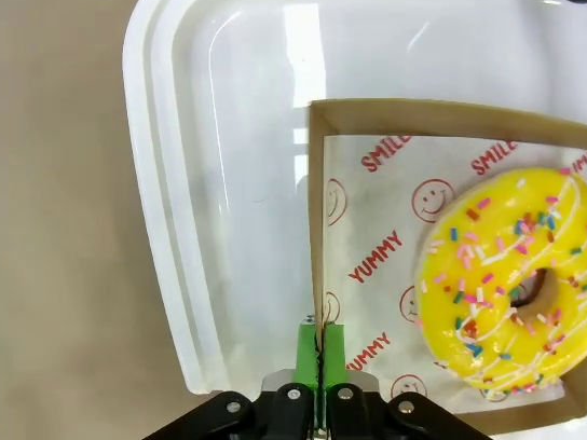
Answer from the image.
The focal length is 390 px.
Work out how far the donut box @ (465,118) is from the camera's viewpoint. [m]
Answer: Close to 0.122 metres.
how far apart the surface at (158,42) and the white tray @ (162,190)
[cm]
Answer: About 5.4 centimetres, straight-line.
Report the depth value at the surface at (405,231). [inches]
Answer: About 5.9 inches from the camera.
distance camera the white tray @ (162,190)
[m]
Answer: Somewhere near 0.136 metres.
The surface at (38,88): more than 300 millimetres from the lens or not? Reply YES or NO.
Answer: NO
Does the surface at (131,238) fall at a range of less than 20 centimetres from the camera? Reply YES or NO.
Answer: YES
